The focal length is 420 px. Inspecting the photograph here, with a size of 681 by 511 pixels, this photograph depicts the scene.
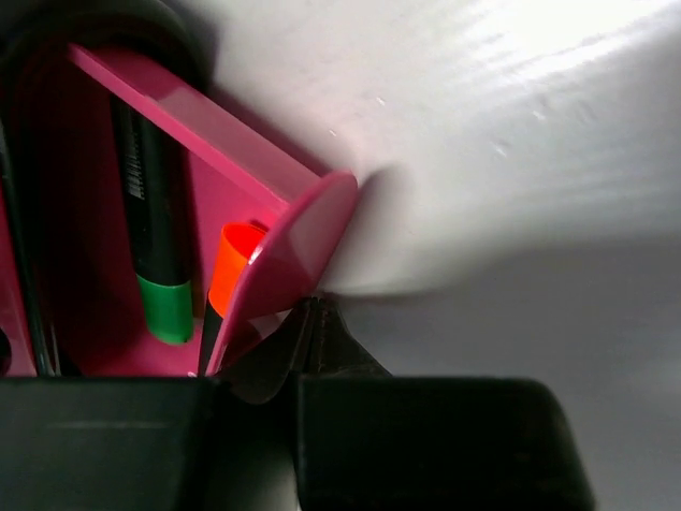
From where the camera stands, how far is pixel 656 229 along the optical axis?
0.281 ft

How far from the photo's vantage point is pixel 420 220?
11.7 cm

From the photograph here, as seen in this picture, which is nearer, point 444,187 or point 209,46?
point 444,187

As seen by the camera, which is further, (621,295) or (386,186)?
(386,186)

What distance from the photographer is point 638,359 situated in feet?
0.315

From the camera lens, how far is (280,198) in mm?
105

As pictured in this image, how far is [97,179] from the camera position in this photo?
0.160m

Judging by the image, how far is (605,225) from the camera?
91mm

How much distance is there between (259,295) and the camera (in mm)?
117

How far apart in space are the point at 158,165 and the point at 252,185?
2.07 inches

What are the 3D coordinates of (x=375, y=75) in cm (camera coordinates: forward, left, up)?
(11.0, -0.9, 4.7)

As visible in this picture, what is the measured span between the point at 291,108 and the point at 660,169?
0.095 m

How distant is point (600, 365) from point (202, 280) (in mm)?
141

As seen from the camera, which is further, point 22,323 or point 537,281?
point 22,323

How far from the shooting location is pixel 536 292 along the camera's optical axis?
105 mm

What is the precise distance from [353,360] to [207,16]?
0.398 feet

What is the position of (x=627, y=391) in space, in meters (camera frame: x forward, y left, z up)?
(0.100, -0.068, -0.032)

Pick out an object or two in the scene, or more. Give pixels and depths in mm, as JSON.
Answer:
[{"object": "green-capped marker", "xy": [159, 246], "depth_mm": 155}]
